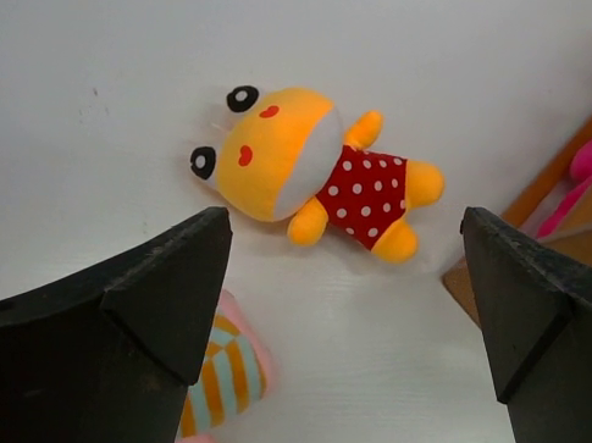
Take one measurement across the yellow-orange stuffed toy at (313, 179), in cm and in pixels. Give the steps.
Real span ≈ 10.2 cm
Endpoints: (289, 235), (340, 121)
Apparent span = sqrt((340 - 289)^2 + (235 - 121)^2) = 125 px
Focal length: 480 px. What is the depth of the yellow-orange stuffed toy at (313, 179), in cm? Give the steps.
Distance from the camera = focal length * real span / apparent span = 480 * 10.2 / 125 = 39.2 cm
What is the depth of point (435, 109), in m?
0.53
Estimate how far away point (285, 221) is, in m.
0.43
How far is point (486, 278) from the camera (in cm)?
12.4
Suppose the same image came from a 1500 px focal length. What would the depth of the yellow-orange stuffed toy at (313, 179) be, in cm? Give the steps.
Distance from the camera = focal length * real span / apparent span = 1500 * 10.2 / 125 = 122.4 cm
